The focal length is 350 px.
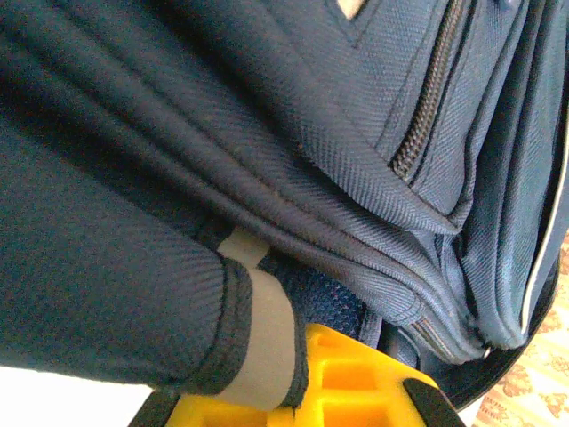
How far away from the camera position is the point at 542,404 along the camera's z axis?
647 millimetres

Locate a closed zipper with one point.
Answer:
(427, 116)

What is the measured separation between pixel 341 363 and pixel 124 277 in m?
0.046

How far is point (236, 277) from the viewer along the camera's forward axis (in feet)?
0.209

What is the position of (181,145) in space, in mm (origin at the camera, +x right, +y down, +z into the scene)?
(-22, -14, 73)

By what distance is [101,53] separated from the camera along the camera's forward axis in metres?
0.063

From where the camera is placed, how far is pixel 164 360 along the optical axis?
0.053 m

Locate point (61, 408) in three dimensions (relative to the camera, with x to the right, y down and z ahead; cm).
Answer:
(-10.8, 9.3, 16.4)

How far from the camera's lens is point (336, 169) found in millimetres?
90

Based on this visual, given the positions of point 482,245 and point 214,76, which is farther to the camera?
point 482,245

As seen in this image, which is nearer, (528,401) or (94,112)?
(94,112)

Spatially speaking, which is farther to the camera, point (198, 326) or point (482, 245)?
point (482, 245)

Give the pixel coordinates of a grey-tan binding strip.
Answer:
[268,330]

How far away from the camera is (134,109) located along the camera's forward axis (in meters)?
0.068

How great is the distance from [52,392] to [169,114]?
6.33 inches

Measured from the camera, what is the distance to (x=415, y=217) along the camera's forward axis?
0.109m

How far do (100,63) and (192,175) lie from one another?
27 millimetres

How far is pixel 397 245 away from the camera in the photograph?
4.46 inches

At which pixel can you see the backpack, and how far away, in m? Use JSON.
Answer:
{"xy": [179, 178], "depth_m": 0.075}

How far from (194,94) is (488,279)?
14.8cm
